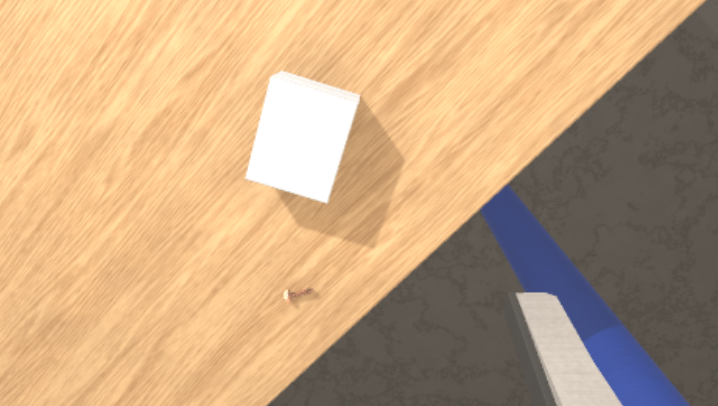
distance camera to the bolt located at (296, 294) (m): 0.384
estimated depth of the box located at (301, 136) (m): 0.310
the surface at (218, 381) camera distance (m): 0.421
